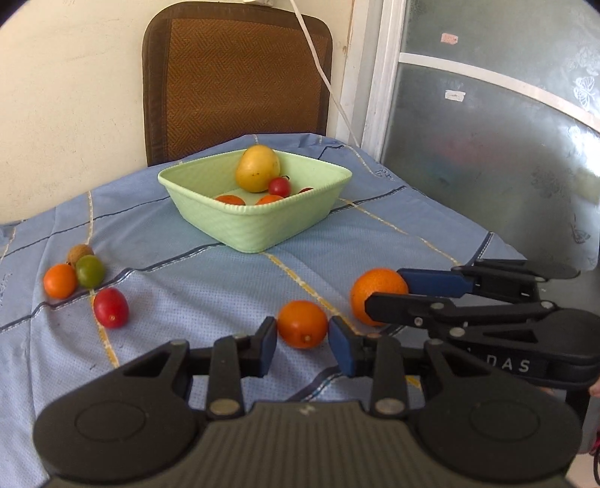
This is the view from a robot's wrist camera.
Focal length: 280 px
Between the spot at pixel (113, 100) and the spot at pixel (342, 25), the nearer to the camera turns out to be the spot at pixel (113, 100).
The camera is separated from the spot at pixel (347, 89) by 21.5 inches.
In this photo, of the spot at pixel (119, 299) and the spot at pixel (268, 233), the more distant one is the spot at pixel (268, 233).
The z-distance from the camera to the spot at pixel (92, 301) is 6.8 inches.
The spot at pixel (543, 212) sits 13.6 inches from the camera.
